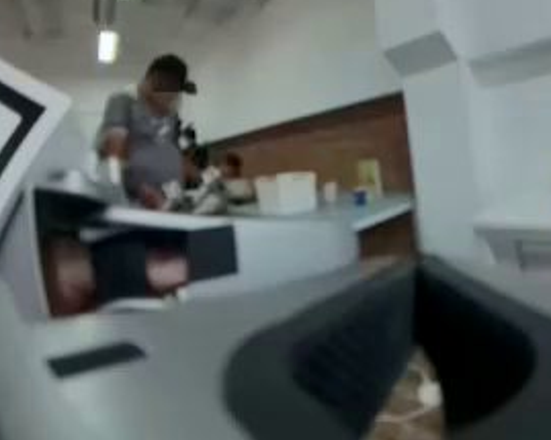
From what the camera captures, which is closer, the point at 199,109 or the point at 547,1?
the point at 547,1

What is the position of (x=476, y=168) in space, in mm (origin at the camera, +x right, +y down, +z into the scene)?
(908, -193, 1223)

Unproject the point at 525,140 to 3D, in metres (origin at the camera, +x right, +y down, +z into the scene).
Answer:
(1.153, -0.314, 1.104)

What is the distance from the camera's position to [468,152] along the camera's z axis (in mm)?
1237

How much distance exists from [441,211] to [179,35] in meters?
4.795

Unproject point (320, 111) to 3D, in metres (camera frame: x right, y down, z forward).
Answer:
(0.307, -0.808, 2.278)

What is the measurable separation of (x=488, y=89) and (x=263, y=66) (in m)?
2.357

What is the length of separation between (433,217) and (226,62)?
340.1 cm

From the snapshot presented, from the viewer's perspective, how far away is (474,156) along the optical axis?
1.214 meters

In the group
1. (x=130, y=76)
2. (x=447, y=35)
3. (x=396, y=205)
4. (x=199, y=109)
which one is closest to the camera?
(x=447, y=35)

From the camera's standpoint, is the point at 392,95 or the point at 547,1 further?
the point at 392,95

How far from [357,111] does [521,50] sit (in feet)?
4.166

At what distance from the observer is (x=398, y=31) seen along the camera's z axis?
4.138ft

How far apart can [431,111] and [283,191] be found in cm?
95.8

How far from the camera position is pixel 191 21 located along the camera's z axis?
404.8 cm

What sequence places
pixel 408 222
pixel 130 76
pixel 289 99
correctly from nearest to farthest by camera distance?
pixel 408 222 < pixel 289 99 < pixel 130 76

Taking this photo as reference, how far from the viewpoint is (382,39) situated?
1364 mm

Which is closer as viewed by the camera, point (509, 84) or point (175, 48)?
point (509, 84)

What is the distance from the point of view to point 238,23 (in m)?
3.432

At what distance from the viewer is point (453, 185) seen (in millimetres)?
1358

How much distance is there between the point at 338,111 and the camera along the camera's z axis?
2.281m

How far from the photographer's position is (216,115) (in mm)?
4290

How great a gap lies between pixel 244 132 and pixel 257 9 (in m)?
1.366
